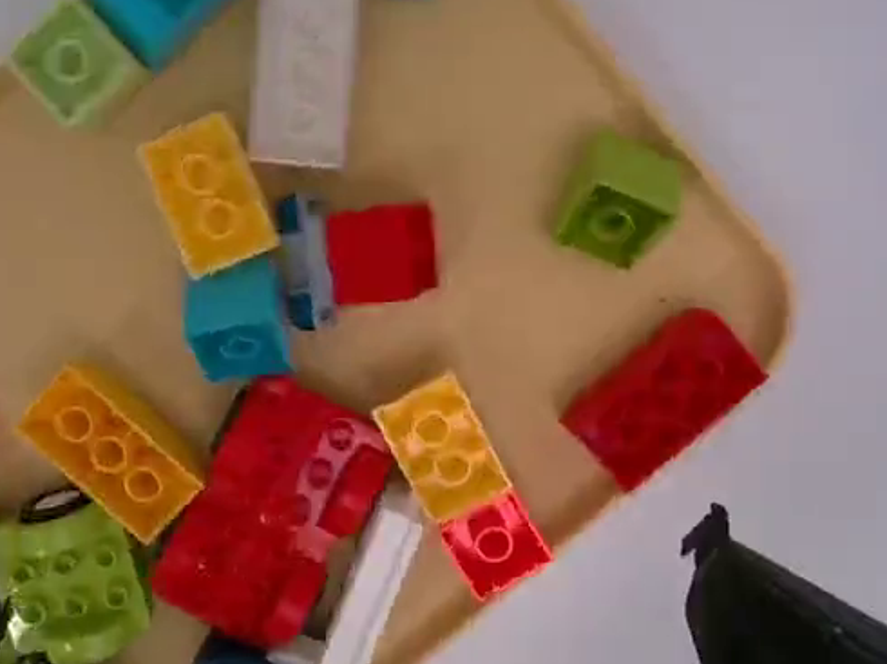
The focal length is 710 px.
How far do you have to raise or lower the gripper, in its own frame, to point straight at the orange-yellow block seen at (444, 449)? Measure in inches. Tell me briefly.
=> Move 3.1 inches down.
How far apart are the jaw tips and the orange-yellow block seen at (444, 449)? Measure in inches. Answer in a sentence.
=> From the fingertips, the distance to the orange-yellow block seen at (444, 449) comes to 6.3 inches.
